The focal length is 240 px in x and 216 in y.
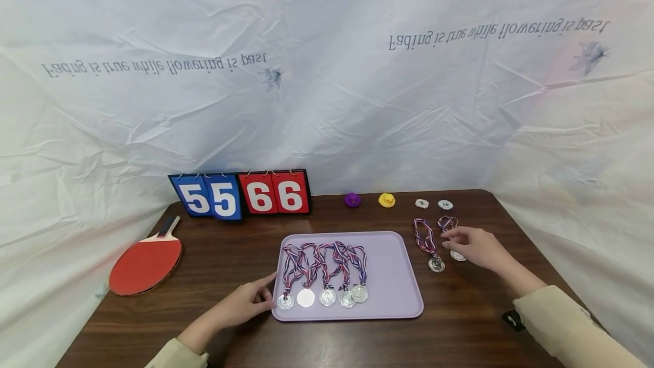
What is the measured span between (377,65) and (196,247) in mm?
630

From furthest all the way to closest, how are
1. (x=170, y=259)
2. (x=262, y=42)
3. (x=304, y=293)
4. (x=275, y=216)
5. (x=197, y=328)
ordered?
(x=275, y=216), (x=170, y=259), (x=304, y=293), (x=262, y=42), (x=197, y=328)

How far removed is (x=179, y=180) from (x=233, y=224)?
0.19m

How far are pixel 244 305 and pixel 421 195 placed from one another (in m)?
0.57

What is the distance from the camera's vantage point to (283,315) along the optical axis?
1.540 feet

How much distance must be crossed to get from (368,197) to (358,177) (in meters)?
0.10

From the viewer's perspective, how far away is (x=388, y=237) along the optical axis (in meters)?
0.59

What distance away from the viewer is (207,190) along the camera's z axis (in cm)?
63.1

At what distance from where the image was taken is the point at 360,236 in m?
0.60

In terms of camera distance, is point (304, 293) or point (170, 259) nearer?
point (304, 293)

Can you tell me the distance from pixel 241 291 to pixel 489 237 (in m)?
0.47

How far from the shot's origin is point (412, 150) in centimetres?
60.8

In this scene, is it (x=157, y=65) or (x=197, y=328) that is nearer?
(x=197, y=328)

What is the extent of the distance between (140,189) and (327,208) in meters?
0.51

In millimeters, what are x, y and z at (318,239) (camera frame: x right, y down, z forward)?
(-20, 160, 596)

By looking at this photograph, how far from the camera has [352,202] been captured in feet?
2.25

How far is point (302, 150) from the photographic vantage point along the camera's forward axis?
59.3 cm

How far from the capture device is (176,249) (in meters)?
0.59

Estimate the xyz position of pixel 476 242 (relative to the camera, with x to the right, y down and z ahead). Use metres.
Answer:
(0.282, 0.126, 0.444)

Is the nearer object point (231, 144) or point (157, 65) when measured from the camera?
point (157, 65)

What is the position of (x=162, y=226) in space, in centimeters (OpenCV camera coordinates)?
(-45.7, 13.6, 66.0)

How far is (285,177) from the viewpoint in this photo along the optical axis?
23.96 inches

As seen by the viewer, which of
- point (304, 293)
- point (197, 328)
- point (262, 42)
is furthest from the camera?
point (304, 293)
